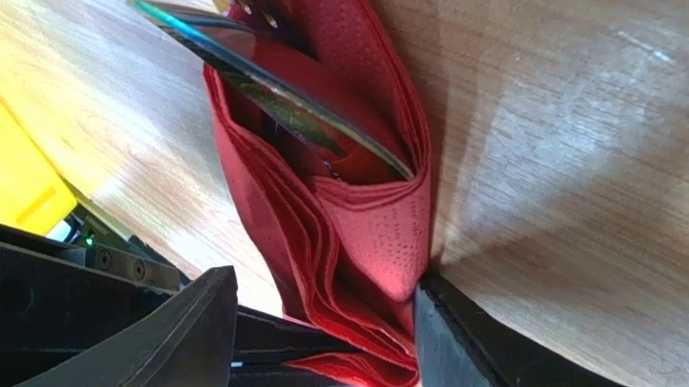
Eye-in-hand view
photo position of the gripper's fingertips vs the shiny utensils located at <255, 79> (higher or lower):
lower
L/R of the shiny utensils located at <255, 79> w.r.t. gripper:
left
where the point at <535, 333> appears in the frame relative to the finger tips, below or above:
below
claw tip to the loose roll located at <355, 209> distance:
0.034 meters
